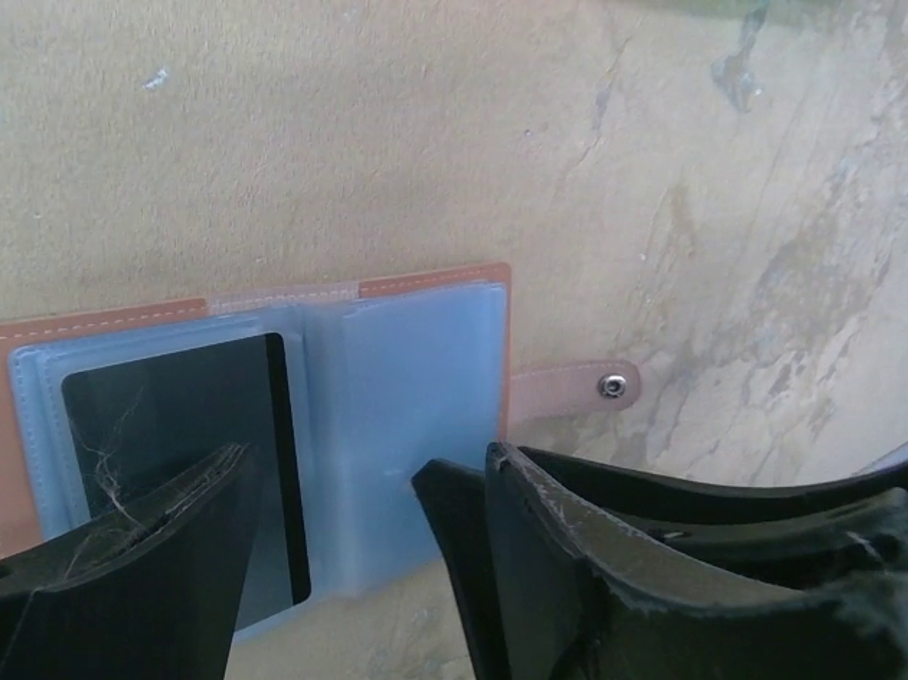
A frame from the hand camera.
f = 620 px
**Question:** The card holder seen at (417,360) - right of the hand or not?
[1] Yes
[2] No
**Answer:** [1] Yes

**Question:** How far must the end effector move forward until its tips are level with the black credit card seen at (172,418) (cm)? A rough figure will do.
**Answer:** 1 centimetre

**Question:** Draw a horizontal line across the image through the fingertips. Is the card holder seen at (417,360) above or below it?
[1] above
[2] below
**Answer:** [1] above

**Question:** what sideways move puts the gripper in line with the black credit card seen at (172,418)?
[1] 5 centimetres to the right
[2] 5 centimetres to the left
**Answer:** [2] 5 centimetres to the left

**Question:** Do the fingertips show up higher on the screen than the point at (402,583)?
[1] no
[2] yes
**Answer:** [2] yes

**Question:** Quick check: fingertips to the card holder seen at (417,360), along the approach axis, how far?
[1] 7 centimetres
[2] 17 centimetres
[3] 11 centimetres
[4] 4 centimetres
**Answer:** [4] 4 centimetres

